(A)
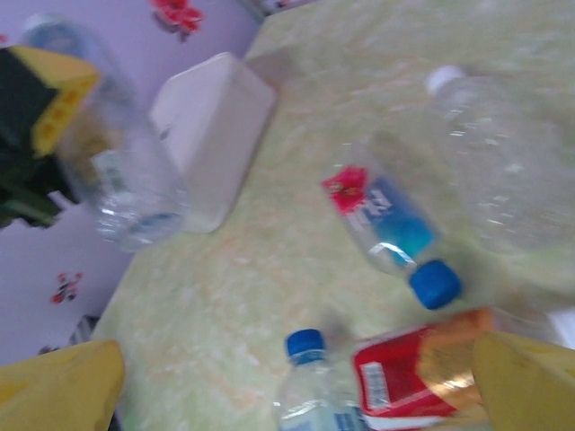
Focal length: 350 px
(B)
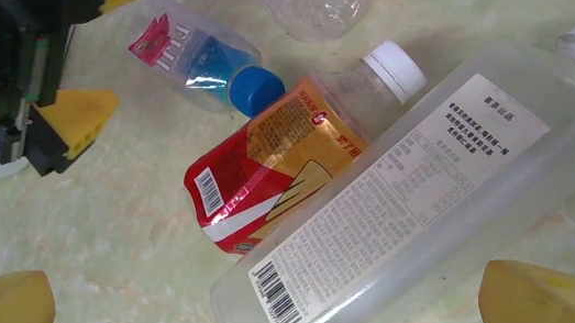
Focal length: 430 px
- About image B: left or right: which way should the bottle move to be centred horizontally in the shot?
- Left
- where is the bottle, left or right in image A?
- Right
